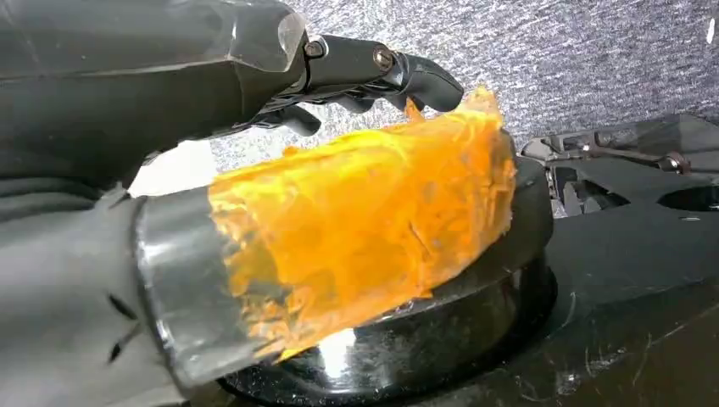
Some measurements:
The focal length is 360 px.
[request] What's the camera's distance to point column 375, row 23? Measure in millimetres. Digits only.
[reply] 669
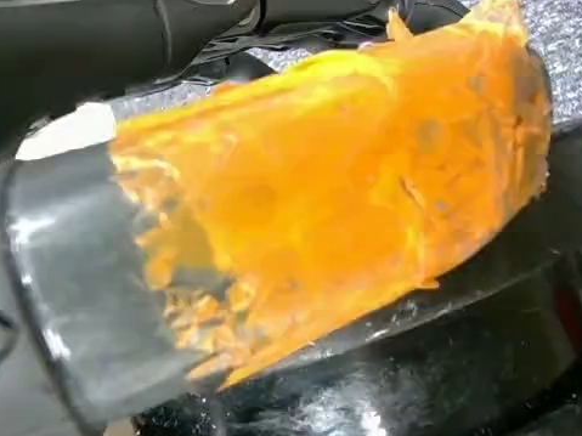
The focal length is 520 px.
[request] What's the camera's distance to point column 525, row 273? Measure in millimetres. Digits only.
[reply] 65
